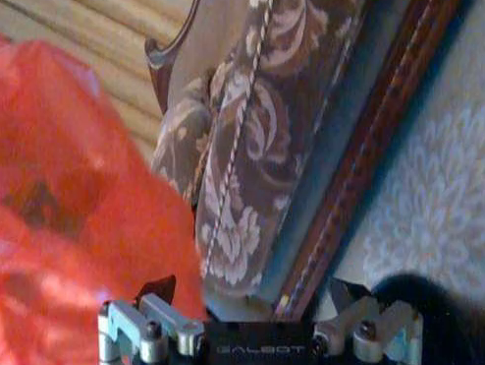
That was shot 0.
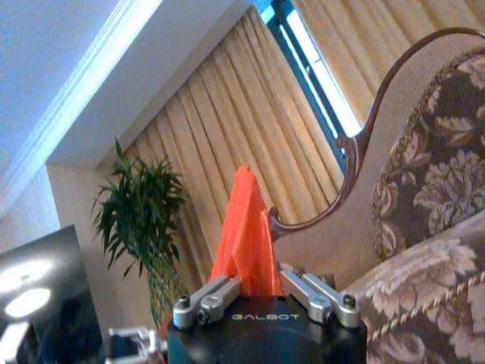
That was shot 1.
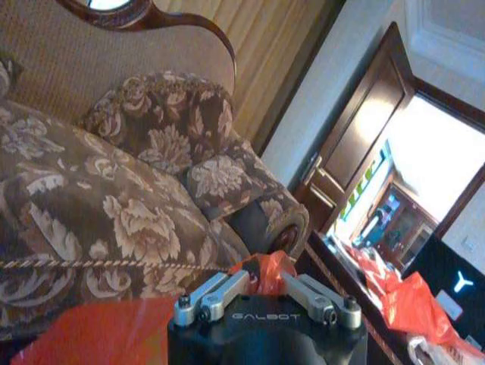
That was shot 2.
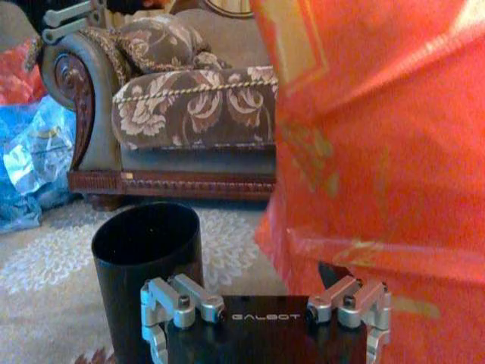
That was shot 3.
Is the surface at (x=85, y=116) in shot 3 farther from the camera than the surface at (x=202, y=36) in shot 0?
no
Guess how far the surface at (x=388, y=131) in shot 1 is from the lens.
about 1.452 m
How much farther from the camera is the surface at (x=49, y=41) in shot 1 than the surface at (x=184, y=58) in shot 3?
0.802 m
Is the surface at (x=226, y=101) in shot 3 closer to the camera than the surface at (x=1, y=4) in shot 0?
yes
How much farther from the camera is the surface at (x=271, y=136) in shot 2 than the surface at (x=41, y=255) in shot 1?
1.086 m
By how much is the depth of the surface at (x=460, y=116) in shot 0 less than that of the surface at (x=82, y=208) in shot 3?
0.519 m
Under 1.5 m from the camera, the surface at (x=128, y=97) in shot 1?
no
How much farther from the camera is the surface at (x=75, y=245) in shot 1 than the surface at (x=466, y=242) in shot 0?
1.537 m
